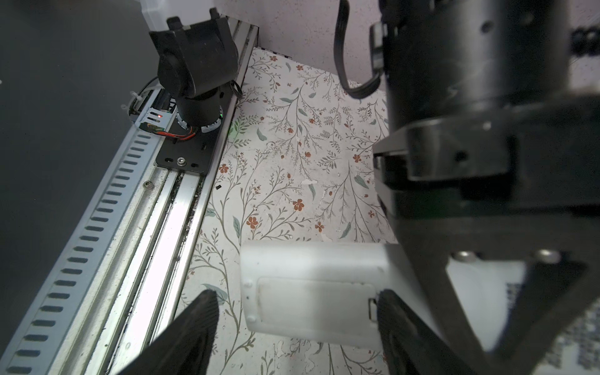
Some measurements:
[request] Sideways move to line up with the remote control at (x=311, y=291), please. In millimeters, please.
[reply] right: 8 mm
